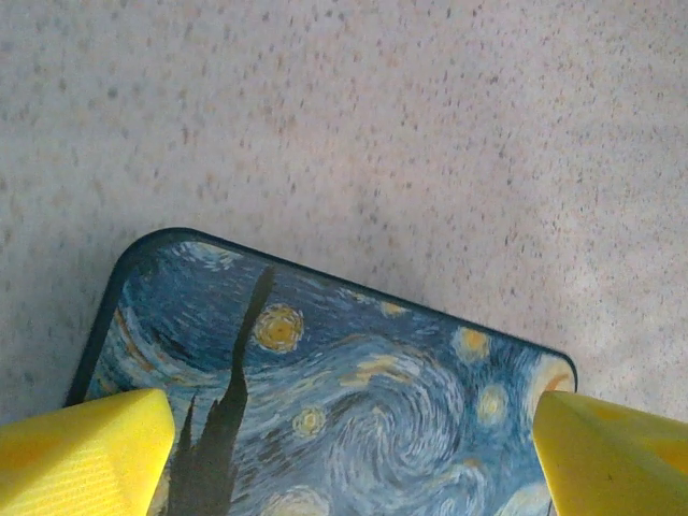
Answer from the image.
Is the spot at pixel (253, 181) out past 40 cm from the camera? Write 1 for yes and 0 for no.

0

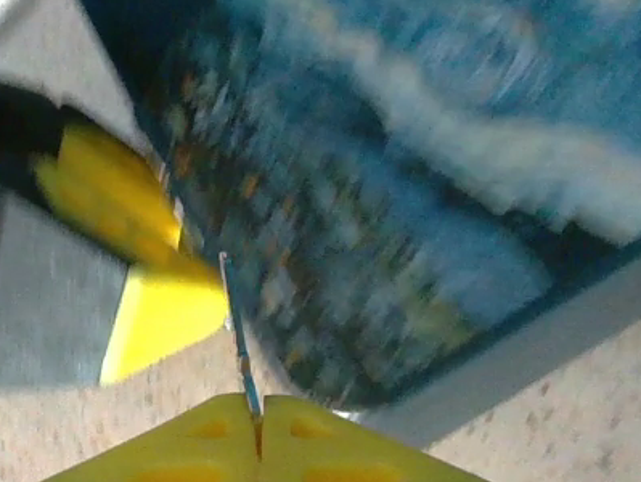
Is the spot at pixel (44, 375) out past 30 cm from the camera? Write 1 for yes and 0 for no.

0

